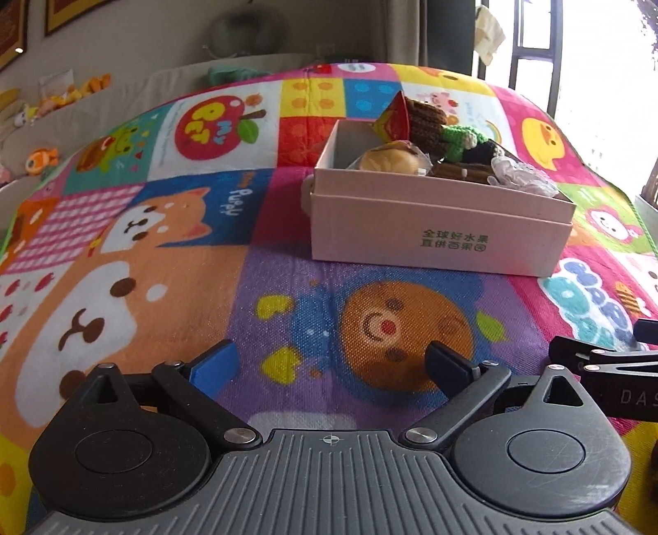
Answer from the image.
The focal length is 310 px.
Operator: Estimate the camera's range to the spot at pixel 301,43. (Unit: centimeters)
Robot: 102.6cm
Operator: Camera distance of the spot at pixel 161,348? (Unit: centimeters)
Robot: 15.5cm
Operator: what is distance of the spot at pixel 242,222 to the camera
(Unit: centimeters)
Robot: 27.0cm
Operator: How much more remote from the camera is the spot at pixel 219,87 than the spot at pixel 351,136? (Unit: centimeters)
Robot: 12.8cm
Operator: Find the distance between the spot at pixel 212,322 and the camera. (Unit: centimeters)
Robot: 17.4cm
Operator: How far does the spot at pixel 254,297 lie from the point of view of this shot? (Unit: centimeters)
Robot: 19.2cm
